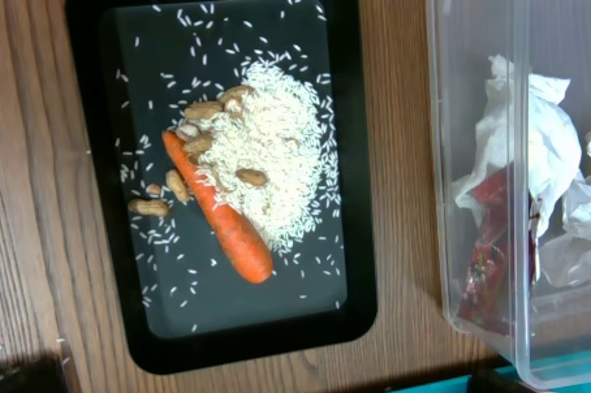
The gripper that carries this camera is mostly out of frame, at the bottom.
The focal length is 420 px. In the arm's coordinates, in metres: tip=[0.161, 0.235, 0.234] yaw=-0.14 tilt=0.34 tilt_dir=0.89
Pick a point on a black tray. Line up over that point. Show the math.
Black tray: at (242, 320)
Spot straight below the gripper: (208, 229)
Error right in the picture ≈ 0.028 m
Error up in the picture ≈ -0.076 m
Picture right, in the arm's axes = (cos(yaw), sin(yaw)) = (cos(-0.14), sin(-0.14)) = (0.990, -0.140)
Picture up, in the arm's axes = (-sin(yaw), cos(yaw)) = (0.140, 0.990)
Move = error right × picture right + error up × picture up = 0.028 × (0.990, -0.140) + (-0.076) × (0.140, 0.990) = (0.017, -0.079) m
Goal = tip + move = (0.161, 0.235) + (0.017, -0.079) = (0.178, 0.156) m
Length of the move = √(0.017² + (-0.079)²) = 0.081 m
Already lined up (within 0.02 m)? 0.081 ≥ 0.02, so no
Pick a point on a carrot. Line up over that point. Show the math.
Carrot: at (245, 249)
Spot straight below the gripper: (208, 229)
Error right in the picture ≈ 0.026 m
Error up in the picture ≈ -0.012 m
Picture right, in the arm's axes = (cos(yaw), sin(yaw)) = (cos(-0.14), sin(-0.14)) = (0.990, -0.140)
Picture up, in the arm's axes = (-sin(yaw), cos(yaw)) = (0.140, 0.990)
Move = error right × picture right + error up × picture up = 0.026 × (0.990, -0.140) + (-0.012) × (0.140, 0.990) = (0.024, -0.016) m
Goal = tip + move = (0.161, 0.235) + (0.024, -0.016) = (0.185, 0.219) m
Length of the move = √(0.024² + (-0.016)²) = 0.029 m
Already lined up (within 0.02 m)? 0.029 ≥ 0.02, so no
